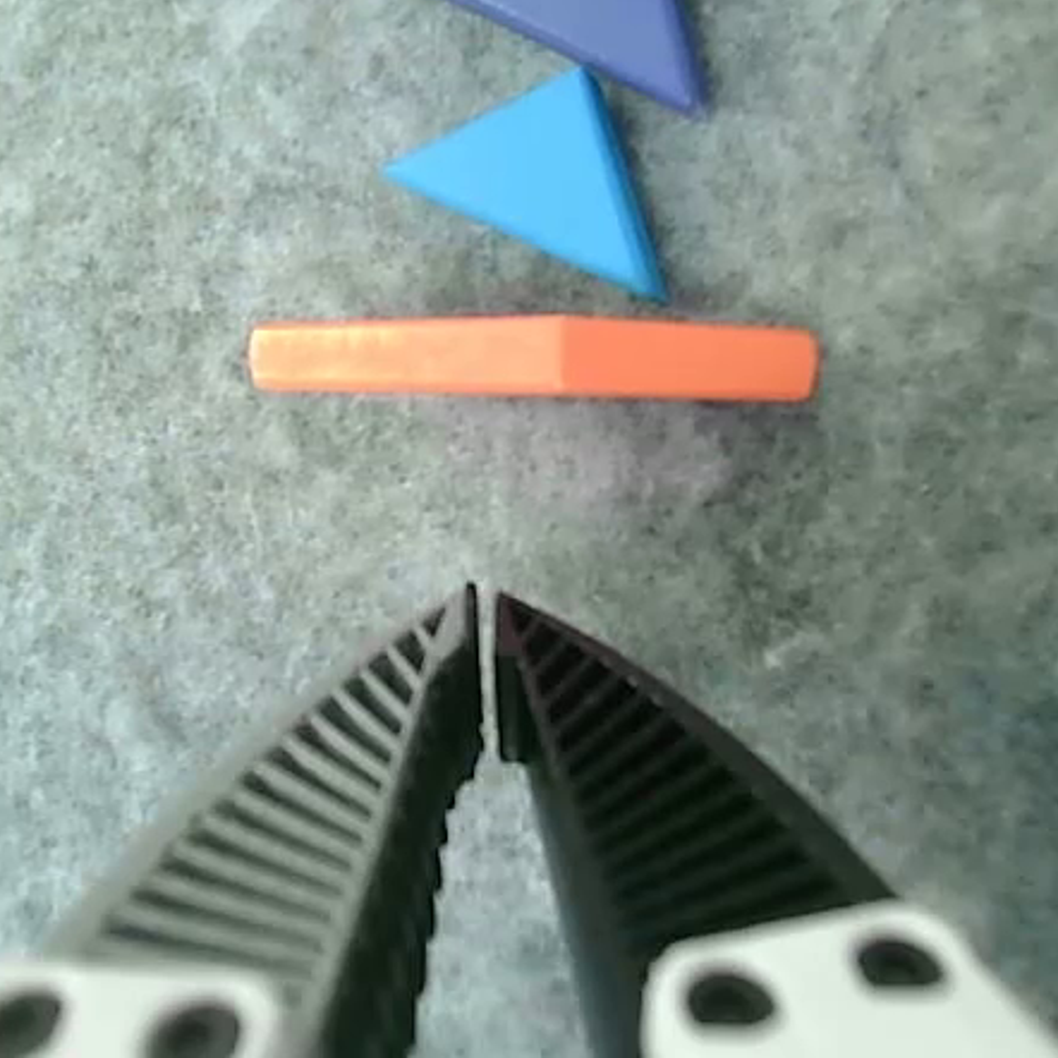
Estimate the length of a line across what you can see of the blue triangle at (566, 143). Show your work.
Real size ~ 2.6 cm
Endpoints: (522, 240), (594, 83)
Size in pixels = sqrt((594 - 522)**2 + (240 - 83)**2) = 173 px
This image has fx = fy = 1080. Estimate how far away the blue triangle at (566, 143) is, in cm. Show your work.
Depth = focal length * real size / size in pixels = 1080 * 2.6 / 173 = 16.2 cm
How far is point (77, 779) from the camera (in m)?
0.205
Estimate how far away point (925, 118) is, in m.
0.154
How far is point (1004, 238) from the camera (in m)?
0.150
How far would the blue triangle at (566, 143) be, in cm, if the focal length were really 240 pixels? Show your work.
Depth = focal length * real size / size in pixels = 240 * 2.6 / 173 = 3.6 cm
